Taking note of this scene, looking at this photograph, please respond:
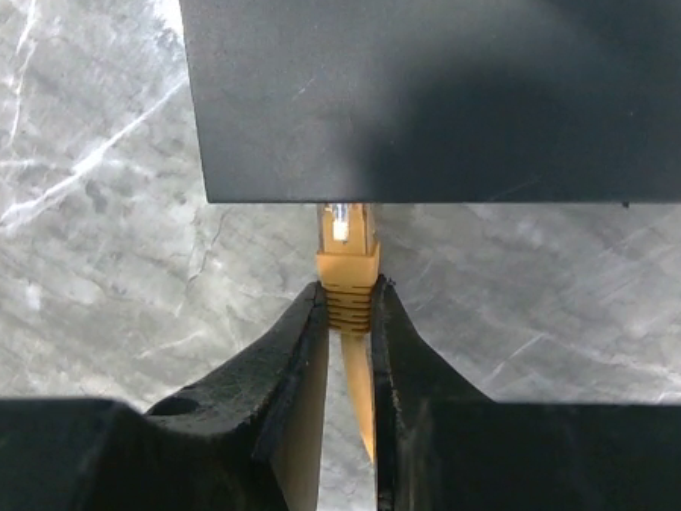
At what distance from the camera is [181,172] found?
0.15 metres

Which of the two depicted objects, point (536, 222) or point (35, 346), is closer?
point (536, 222)

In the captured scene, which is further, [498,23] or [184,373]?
[184,373]

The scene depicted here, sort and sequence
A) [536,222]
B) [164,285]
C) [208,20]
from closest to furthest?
[208,20]
[536,222]
[164,285]

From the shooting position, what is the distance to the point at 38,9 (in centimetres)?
14.4

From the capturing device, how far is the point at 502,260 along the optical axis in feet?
0.46

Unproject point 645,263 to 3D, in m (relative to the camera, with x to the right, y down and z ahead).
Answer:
(0.070, 0.002, 0.133)

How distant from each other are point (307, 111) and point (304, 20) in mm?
16

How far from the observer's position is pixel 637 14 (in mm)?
92

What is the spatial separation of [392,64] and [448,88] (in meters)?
0.01

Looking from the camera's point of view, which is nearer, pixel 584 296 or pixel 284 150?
pixel 284 150

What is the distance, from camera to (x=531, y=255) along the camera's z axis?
138 millimetres

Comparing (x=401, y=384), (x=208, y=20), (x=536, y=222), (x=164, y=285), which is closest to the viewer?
(x=401, y=384)

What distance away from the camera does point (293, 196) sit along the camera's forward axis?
0.12 m

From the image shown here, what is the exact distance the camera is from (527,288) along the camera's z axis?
14.1 centimetres

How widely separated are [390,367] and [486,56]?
0.05 m

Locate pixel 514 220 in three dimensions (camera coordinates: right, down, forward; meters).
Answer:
(0.040, -0.008, 0.136)

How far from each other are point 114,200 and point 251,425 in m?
0.11

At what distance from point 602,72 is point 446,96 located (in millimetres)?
26

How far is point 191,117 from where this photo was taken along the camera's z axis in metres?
0.14

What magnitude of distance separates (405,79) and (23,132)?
0.357 feet

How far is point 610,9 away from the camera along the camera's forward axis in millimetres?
92

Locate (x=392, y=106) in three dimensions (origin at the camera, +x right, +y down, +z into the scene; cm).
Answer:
(0.9, -2.7, 10.6)
